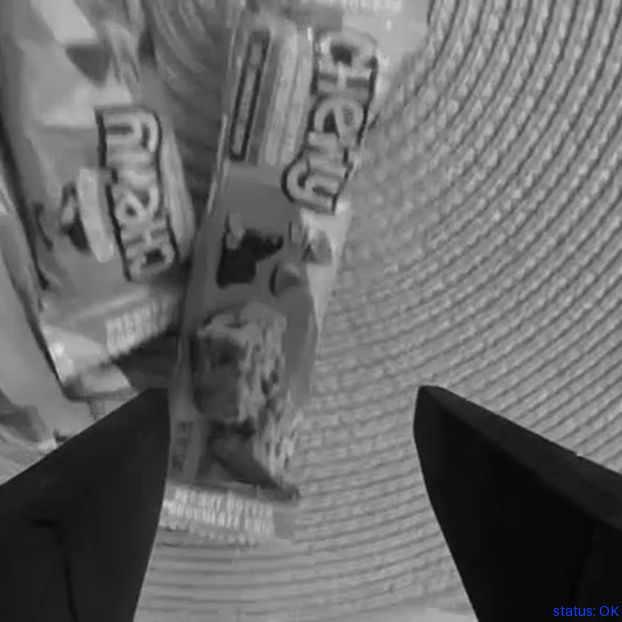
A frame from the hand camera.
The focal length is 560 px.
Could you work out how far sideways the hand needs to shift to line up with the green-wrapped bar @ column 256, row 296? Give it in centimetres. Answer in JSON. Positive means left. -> {"left_cm": 0.6}
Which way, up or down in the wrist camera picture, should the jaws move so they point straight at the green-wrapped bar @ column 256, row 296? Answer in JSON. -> {"estimate": "up"}
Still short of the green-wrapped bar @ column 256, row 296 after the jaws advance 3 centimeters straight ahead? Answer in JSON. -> {"estimate": false}
